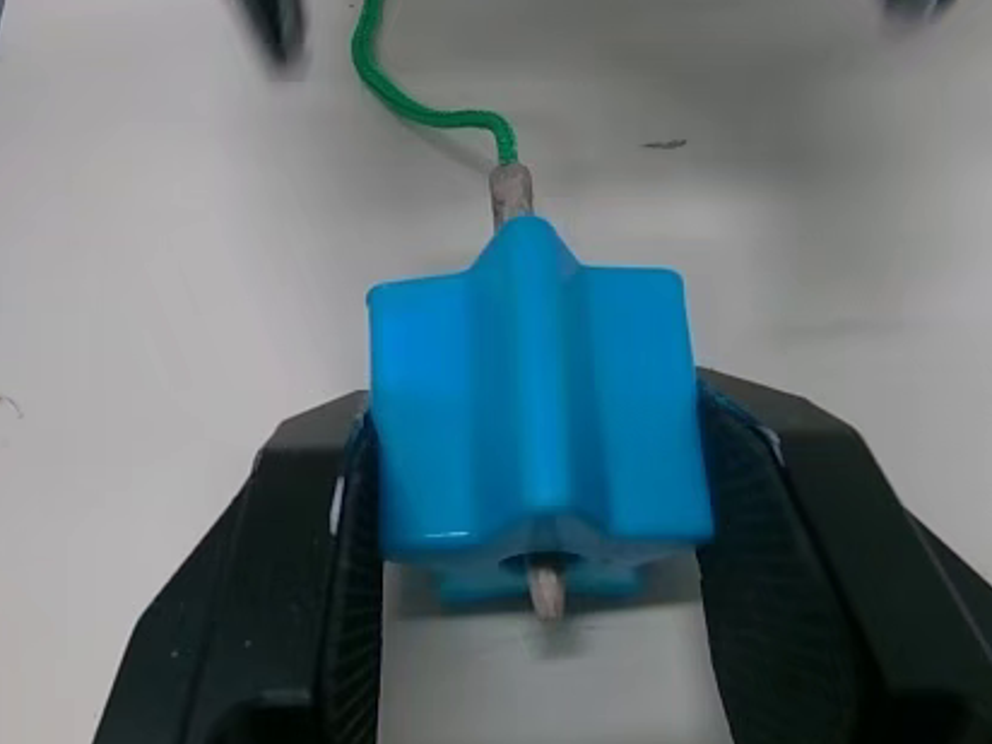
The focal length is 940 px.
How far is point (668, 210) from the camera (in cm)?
11.4
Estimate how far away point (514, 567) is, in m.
0.089
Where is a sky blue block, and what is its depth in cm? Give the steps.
Position in the image: (538, 410)
Endpoints: (512, 221), (550, 551)
Size in pixels = sqrt((550 - 512)^2 + (551 - 221)^2) = 332 px
Physical size ≈ 3.0 cm
Distance from the camera = focal length * physical size / size in pixels = 940 * 3.0 / 332 = 8.5 cm
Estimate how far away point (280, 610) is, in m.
0.063
